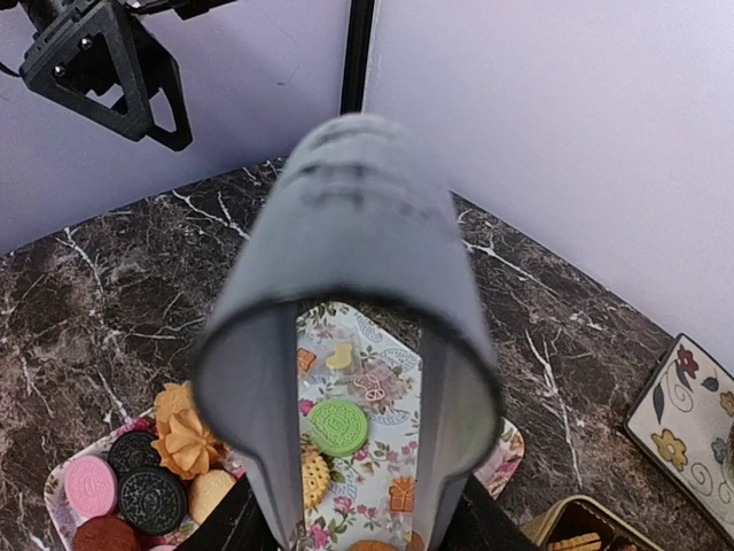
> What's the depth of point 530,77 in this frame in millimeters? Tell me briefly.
Close to 448 mm.
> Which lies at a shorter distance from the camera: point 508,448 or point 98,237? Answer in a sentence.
The closer one is point 508,448.
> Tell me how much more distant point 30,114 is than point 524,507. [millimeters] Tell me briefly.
About 270 mm further away.
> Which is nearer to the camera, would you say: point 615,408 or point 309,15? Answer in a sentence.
I'd say point 615,408.
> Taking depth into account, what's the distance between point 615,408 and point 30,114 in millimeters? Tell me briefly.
Roughly 732 mm.
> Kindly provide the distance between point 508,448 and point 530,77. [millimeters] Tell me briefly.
Around 455 mm.
